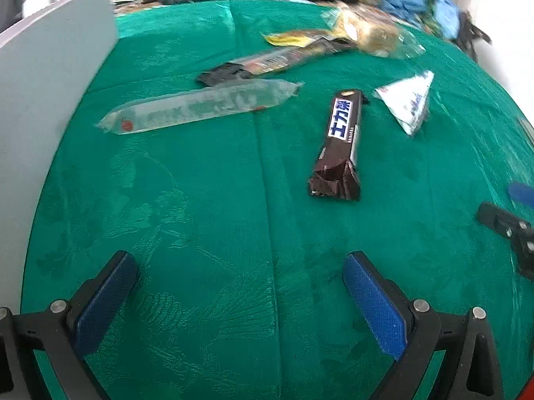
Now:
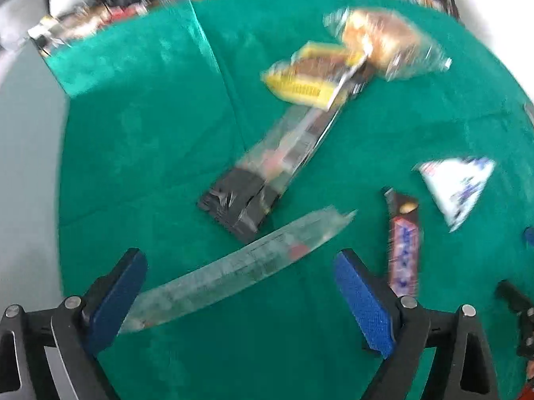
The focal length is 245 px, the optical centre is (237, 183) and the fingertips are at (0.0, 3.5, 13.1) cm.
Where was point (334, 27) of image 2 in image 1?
[330, 19]
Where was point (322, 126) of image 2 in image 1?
[296, 54]
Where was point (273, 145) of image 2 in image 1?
[256, 56]
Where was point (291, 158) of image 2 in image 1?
[266, 61]
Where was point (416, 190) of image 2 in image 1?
[377, 109]
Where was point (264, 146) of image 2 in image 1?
[250, 57]
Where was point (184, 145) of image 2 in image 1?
[197, 58]
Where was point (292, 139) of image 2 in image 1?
[271, 55]
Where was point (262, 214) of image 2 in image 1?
[236, 81]
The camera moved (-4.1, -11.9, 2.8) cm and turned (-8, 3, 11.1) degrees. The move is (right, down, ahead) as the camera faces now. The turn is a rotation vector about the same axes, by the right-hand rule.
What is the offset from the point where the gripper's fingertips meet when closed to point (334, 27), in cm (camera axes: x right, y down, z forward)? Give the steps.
Same point in image 1: (330, 19)
Lens distortion: too large to triangulate
Depth by eye ~ 22.9 cm
Right of the camera ~ 11.5 cm
Down from the camera ~ -18.4 cm
From the fingertips = (right, down, depth) - fingertips = (11.5, -18.4, 22.9) - (0.0, 3.5, 13.1) = (11.5, -21.9, 9.8) cm
Would the fingertips close on that exact spot? no
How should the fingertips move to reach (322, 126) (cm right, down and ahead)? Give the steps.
Same point in image 1: (296, 54)
Lens distortion: too large to triangulate
Depth by eye ~ 16.1 cm
Right of the camera ~ 5.9 cm
Down from the camera ~ -4.0 cm
From the fingertips = (right, down, depth) - fingertips = (5.9, -4.0, 16.1) - (0.0, 3.5, 13.1) = (5.9, -7.5, 3.0) cm
Would the fingertips close on that exact spot? no
